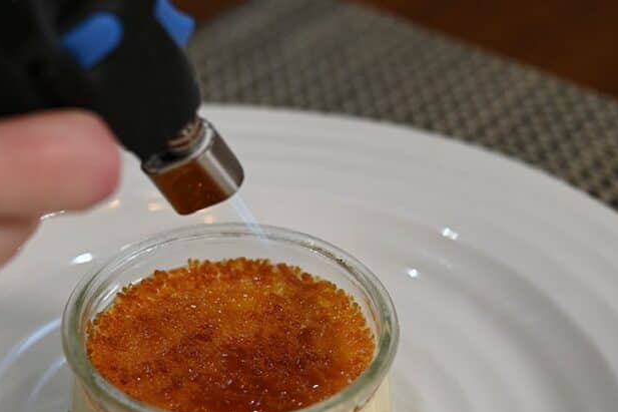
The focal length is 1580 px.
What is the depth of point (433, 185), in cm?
48.7
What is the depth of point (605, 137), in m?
0.552
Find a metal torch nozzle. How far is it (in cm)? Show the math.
Position in the image: (195, 168)
Edges: (153, 181), (235, 156)
Span in the image = √((235 - 153)² + (181 - 156)²) = 86 px
Real span ≈ 2.0 cm
Depth = focal length × real span / span in the image = 1580 × 2.0 / 86 = 36.7 cm
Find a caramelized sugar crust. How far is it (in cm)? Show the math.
Position in the image: (230, 339)
Edges: (87, 341), (372, 337)
Span in the image = √((372 - 87)² + (341 - 337)²) = 285 px
Real span ≈ 7.8 cm
Depth = focal length × real span / span in the image = 1580 × 7.8 / 285 = 43.2 cm
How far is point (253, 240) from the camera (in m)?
0.451
